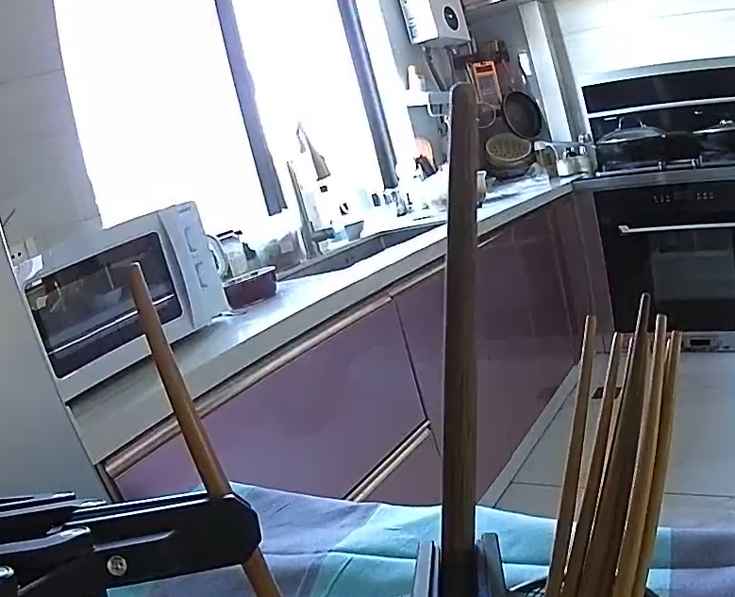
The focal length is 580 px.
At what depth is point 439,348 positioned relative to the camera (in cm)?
138.3

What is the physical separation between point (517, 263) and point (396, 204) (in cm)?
67.6

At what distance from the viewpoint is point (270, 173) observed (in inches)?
76.34

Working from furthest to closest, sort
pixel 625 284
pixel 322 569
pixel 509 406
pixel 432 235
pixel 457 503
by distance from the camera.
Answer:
pixel 625 284, pixel 509 406, pixel 432 235, pixel 322 569, pixel 457 503

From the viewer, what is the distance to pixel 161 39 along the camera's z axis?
1.608 m

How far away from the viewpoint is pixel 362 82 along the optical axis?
2.421m

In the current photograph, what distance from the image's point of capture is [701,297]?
2.104m

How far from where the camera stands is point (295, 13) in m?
2.123

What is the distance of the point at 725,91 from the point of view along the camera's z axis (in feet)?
6.891

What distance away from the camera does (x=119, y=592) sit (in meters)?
0.456

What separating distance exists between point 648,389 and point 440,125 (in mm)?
2386

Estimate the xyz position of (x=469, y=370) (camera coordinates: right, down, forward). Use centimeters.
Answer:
(1.8, 1.2, 9.9)

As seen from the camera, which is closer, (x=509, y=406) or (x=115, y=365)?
(x=115, y=365)

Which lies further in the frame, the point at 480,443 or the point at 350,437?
the point at 480,443

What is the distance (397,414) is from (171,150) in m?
1.043

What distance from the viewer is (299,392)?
99.7cm

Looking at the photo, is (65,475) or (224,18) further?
(224,18)

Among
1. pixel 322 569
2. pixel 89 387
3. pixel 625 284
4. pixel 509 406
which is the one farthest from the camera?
pixel 625 284

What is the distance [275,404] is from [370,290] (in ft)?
1.142

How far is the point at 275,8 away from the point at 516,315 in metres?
1.473

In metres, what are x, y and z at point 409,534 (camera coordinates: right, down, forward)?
(0.030, 0.178, 0.415)

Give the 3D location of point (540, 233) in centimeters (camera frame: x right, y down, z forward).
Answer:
(61.8, -25.0, 204.8)

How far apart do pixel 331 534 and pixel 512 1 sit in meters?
2.748
